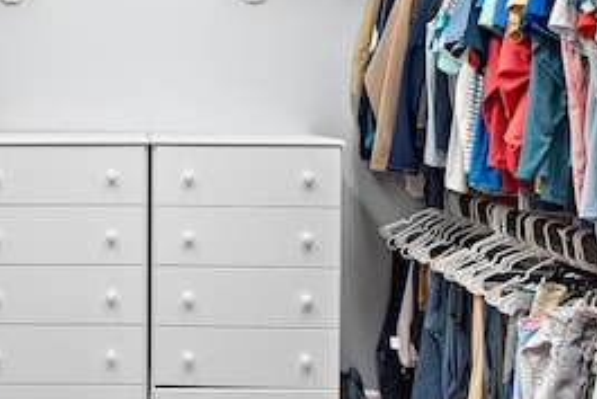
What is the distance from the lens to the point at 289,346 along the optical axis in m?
1.95

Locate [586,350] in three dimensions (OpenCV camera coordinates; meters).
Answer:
(0.61, 0.32, 1.63)

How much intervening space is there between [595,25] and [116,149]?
1211 mm

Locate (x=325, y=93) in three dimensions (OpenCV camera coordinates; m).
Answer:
(0.09, -0.42, 2.38)

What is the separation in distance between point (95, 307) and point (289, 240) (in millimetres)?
631

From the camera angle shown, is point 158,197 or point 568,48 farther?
point 158,197

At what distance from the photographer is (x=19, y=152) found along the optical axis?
168 cm

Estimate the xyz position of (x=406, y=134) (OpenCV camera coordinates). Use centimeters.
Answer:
(32, -22, 203)

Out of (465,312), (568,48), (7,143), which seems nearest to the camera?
(568,48)

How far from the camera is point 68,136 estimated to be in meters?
1.94

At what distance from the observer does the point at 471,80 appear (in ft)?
5.60

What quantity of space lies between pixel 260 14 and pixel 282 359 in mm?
1236

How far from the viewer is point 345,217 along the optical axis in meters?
2.47

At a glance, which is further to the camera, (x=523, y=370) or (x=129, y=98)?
(x=129, y=98)

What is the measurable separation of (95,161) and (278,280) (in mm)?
666

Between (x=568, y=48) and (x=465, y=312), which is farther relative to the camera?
(x=465, y=312)

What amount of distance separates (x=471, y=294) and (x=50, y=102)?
1562 millimetres

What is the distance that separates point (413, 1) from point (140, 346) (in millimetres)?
1411

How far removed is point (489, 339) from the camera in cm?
194

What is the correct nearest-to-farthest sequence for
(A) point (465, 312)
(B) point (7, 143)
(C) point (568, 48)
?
(C) point (568, 48)
(B) point (7, 143)
(A) point (465, 312)

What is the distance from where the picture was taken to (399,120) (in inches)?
79.7

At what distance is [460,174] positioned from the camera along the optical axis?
179cm

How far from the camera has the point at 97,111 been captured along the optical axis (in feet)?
7.16
